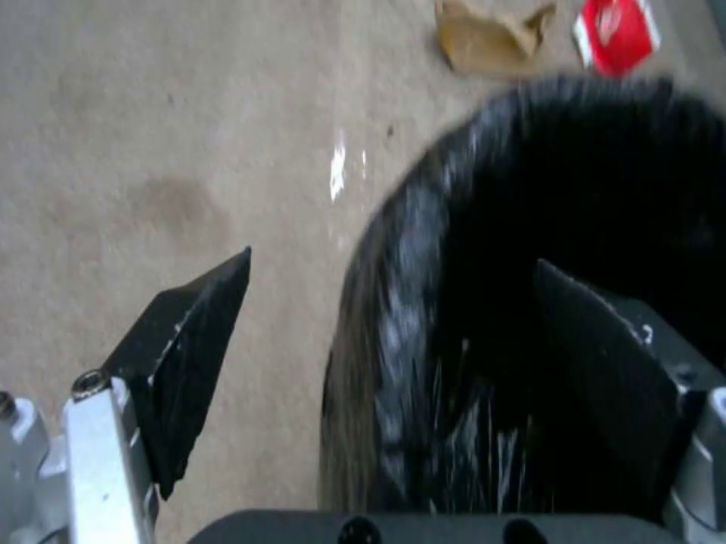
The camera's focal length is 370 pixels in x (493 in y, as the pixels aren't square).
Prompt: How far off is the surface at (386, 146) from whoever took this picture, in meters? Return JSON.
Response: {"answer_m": 0.500}

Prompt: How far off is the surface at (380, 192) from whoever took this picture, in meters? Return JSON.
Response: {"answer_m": 0.476}

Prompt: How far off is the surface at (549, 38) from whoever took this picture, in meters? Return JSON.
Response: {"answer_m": 0.644}

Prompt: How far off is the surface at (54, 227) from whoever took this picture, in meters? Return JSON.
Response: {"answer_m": 0.377}

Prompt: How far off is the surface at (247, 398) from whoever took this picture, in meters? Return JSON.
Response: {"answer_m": 0.364}

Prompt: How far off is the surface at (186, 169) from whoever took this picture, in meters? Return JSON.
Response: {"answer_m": 0.429}

